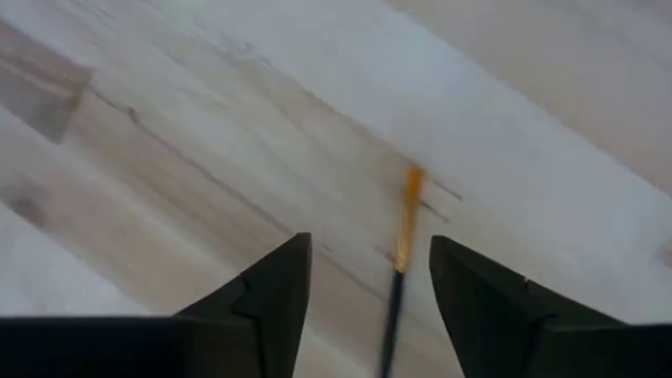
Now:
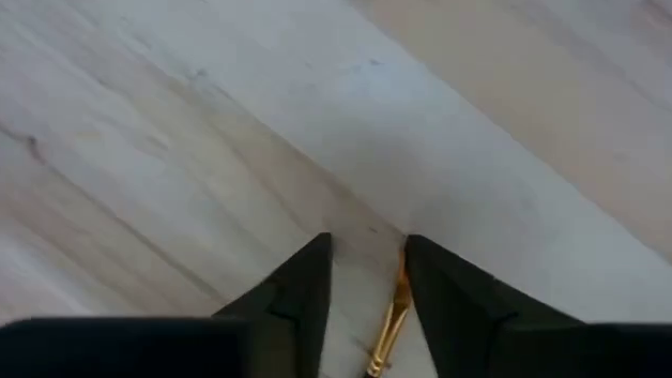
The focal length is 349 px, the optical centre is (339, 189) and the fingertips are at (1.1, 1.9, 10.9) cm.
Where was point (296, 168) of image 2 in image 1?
[329, 120]
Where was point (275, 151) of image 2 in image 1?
[310, 107]
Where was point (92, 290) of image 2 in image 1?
[202, 237]
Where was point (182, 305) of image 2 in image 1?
[265, 244]
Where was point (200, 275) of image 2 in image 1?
[273, 216]
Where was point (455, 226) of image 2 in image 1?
[462, 159]
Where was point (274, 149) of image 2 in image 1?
[309, 105]
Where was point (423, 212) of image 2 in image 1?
[435, 144]
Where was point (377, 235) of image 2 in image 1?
[395, 167]
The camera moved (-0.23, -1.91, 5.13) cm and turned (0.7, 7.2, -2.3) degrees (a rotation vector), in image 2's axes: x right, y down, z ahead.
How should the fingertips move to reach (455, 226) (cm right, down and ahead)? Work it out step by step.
Same point in image 1: (462, 159)
Lens distortion: small
With the camera's turn undone = (462, 159) rotated by (-0.7, -7.2, 2.3) degrees = (415, 168)
Disparity in y = 168 - 226 = -58 px
Pixels from centre = 168 - 189 = -21 px
Depth = (focal length × move down - pixels from centre × move ahead) / disparity = (349 × (-1.91) - (-21) × 5.13) / (-58) = (-666.59 - (-107.73)) / (-58) = -558.86 / (-58) = 9.6 cm
Right of the camera = (x - centre x) × depth / focal length = (455 - 339) × 9.6 / 349 = 3.2 cm
Down from the camera = (y - centre y) × depth / focal length = (226 - 189) × 9.6 / 349 = 1.0 cm
From the fingertips = (right, down, depth) - fingertips = (3.2, 1.0, 9.6) - (1.1, 1.9, 10.9) = (2.1, -0.9, -1.3) cm
Between the fingers? maybe
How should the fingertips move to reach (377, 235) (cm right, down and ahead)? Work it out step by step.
Same point in image 1: (395, 167)
Lens distortion: small
With the camera's turn undone = (395, 167) rotated by (-0.7, -7.2, 2.3) degrees = (351, 173)
Disparity in y = 173 - 235 = -62 px
Pixels from centre = 173 - 189 = -16 px
Depth = (focal length × move down - pixels from centre × move ahead) / disparity = (349 × (-1.91) - (-16) × 5.13) / (-62) = (-666.59 - (-82.08)) / (-62) = -584.51 / (-62) = 9.4 cm
Right of the camera = (x - centre x) × depth / focal length = (377 - 339) × 9.4 / 349 = 1.0 cm
Down from the camera = (y - centre y) × depth / focal length = (235 - 189) × 9.4 / 349 = 1.2 cm
From the fingertips = (right, down, depth) - fingertips = (1.0, 1.2, 9.4) - (1.1, 1.9, 10.9) = (-0.1, -0.7, -1.5) cm
Between the fingers? maybe
